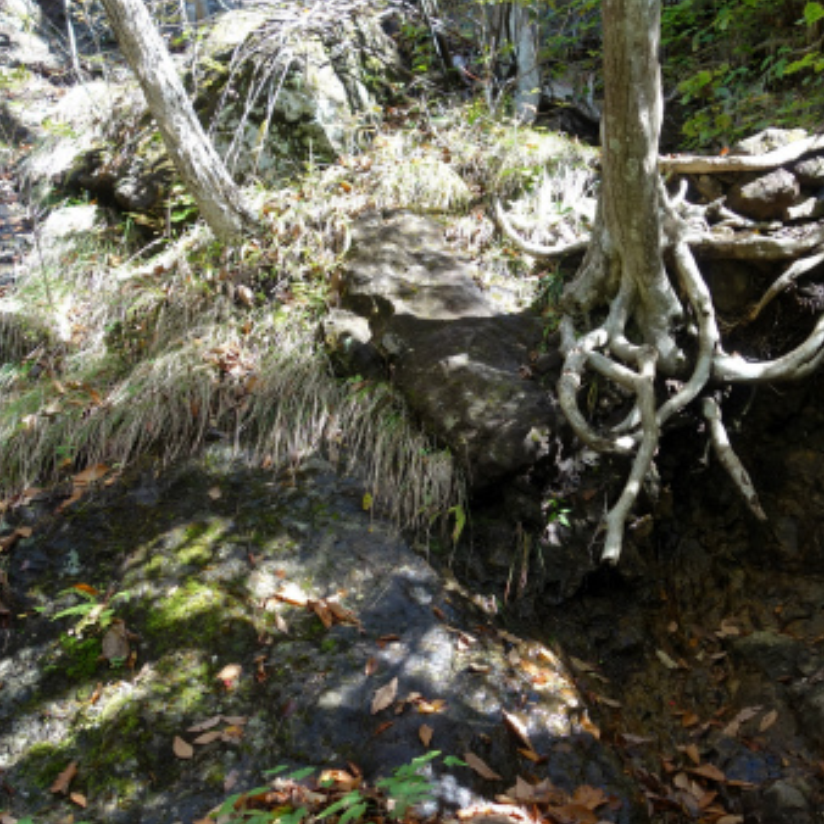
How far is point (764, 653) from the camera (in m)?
3.994
